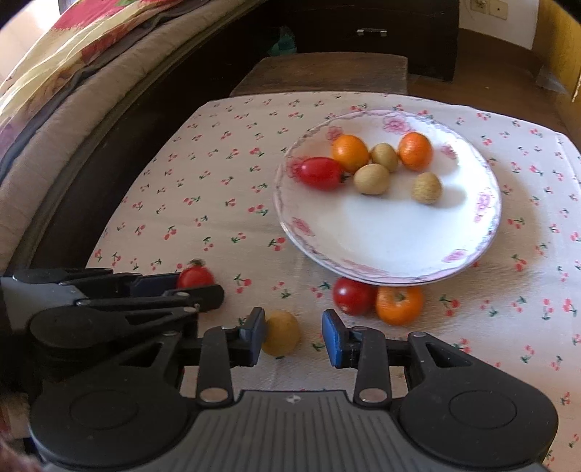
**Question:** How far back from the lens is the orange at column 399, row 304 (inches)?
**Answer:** 6.3 inches.

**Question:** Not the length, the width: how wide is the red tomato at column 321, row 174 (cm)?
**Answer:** 3.6 centimetres.

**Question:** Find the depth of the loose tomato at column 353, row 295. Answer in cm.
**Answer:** 17.0 centimetres.

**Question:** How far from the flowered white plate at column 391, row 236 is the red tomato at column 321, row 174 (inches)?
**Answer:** 3.0 inches.

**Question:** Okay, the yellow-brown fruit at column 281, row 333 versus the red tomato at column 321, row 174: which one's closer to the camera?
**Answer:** The yellow-brown fruit.

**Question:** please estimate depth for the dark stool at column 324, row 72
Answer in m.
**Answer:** 0.355 metres.

